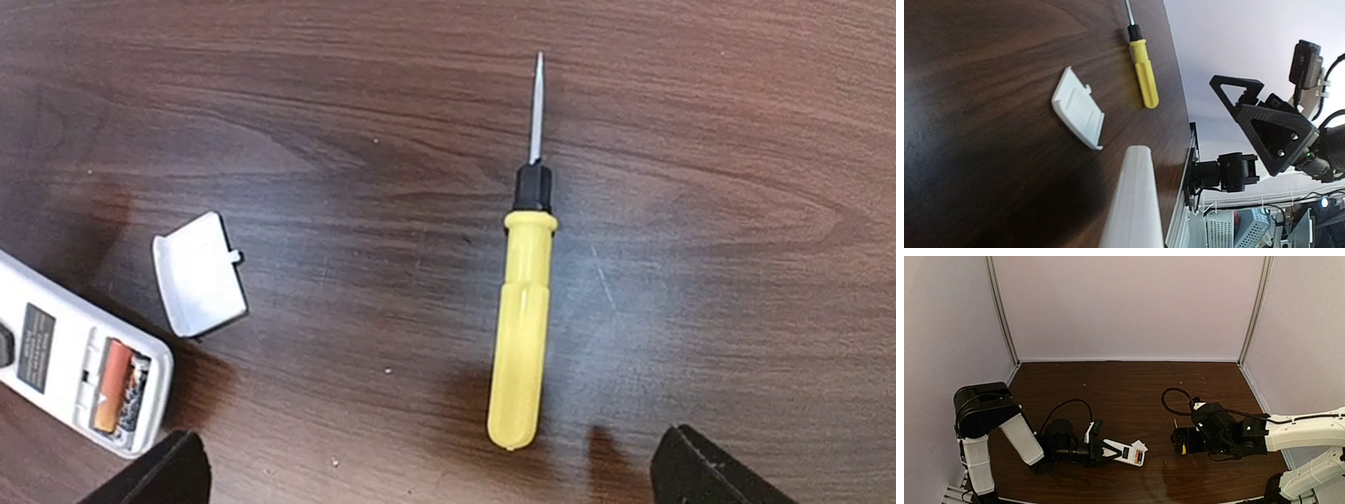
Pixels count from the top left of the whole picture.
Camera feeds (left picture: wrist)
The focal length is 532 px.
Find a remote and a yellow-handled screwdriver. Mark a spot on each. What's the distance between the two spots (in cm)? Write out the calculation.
Remote: pixel (41, 337), depth: about 17.2 cm
Yellow-handled screwdriver: pixel (523, 315), depth: about 16.9 cm
Gap in the image plane: about 19.0 cm
Depth gap = 17.2 - 16.9 = 0.3 cm
Total distance = sqrt(gap in the image plane^2 + depth gap^2) = sqrt(19.0^2 + 0.3^2) = 19.0 cm
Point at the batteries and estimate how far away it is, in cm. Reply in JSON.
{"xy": [117, 383], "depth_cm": 17.8}
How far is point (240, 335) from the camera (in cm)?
20.6
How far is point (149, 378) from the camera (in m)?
0.18
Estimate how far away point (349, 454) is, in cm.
18.2
